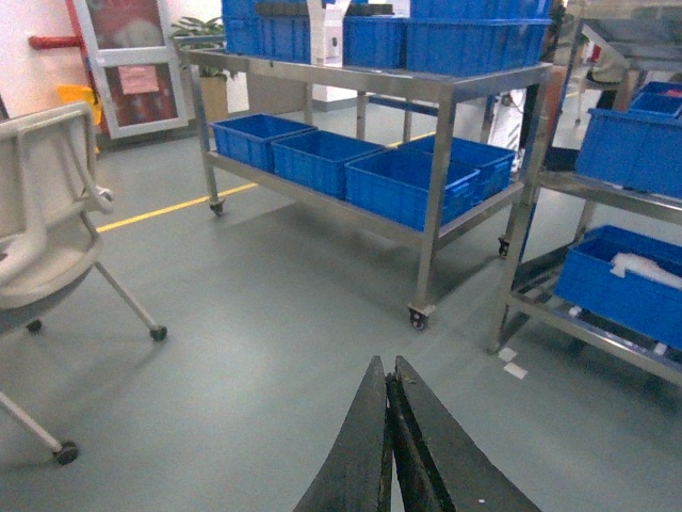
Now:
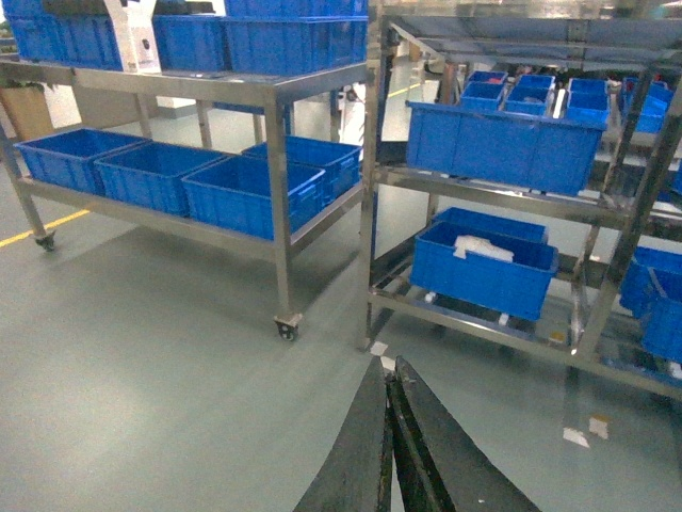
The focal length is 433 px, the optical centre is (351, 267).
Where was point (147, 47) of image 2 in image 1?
[335, 44]
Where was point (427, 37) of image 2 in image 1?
[618, 42]
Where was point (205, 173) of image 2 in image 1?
[365, 161]
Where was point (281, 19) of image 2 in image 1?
[464, 21]
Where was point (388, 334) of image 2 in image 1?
[519, 341]
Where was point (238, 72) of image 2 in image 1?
[411, 70]
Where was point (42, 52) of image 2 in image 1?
[244, 47]
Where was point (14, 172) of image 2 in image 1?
[205, 146]
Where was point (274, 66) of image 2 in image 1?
[448, 66]
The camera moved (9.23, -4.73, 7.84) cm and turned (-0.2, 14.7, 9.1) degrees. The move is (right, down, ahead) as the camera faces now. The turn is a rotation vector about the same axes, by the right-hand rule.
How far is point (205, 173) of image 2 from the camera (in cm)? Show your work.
Same point in image 1: (365, 161)
Lens distortion: small
With the camera's turn undone = (365, 161) rotated by (0.2, -14.7, -9.1) degrees = (235, 164)
Parallax in x = 235 - 205 = 30 px
Pixels from centre = 235 - 351 = -116 px
Depth = (focal length * move right - pixels from centre * move ahead) / parallax = (433 * 9.23 - (-116) * 7.84) / 30 = (3996.59 - (-909.44)) / 30 = 4906.03 / 30 = 163.5 cm
